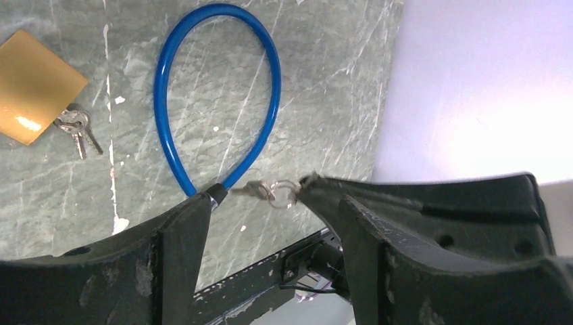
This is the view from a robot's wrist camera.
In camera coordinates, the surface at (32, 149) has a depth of 9 inches.
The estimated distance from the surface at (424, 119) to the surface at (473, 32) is 8 inches.
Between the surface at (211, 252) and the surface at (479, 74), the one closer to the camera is the surface at (211, 252).
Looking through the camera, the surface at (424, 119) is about 28 inches away.
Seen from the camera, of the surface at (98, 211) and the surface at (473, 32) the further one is the surface at (473, 32).
